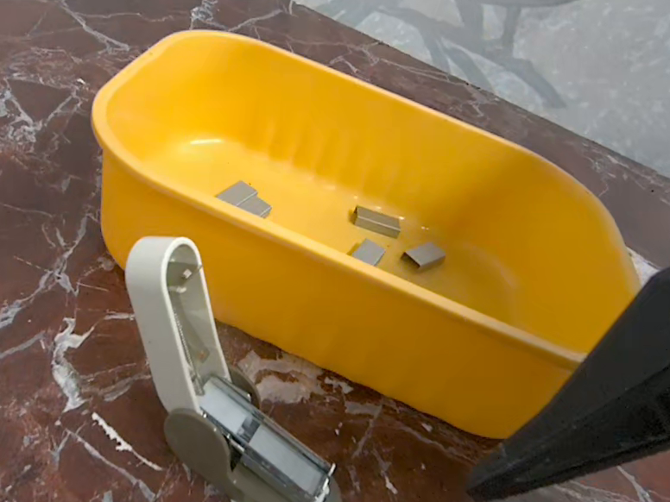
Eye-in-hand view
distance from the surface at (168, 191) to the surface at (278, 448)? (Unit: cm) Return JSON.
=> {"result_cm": 9.4}
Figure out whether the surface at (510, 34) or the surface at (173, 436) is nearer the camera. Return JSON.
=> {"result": "surface at (173, 436)"}
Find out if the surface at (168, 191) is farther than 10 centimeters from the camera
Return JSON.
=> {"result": true}
